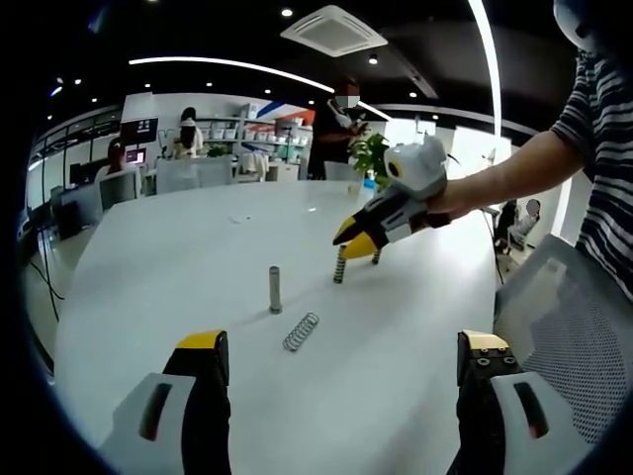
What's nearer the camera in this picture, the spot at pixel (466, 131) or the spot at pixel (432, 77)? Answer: The spot at pixel (432, 77)
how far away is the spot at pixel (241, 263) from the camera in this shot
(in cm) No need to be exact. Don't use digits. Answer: Thirty-three centimetres
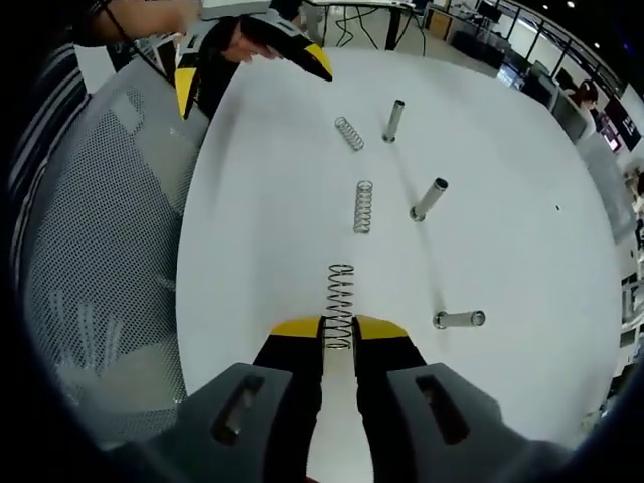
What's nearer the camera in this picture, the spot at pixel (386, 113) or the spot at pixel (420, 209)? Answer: The spot at pixel (420, 209)
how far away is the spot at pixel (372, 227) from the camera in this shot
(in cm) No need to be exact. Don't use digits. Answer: Twenty centimetres
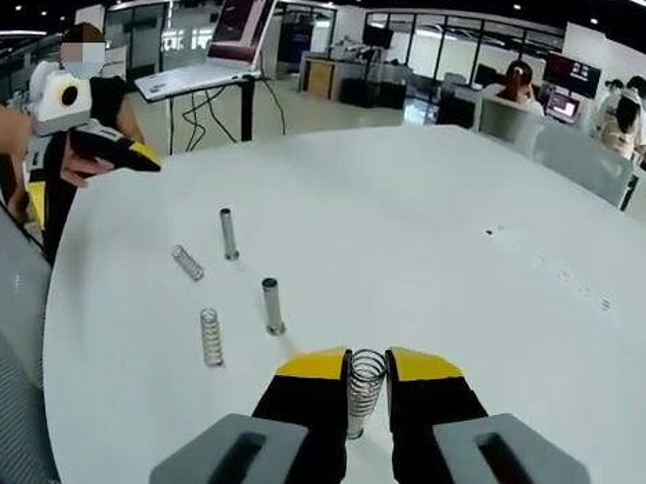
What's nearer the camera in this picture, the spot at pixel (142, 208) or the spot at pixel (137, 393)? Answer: The spot at pixel (137, 393)
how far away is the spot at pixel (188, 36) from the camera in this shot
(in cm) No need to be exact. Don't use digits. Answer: Three hundred seventy-eight centimetres
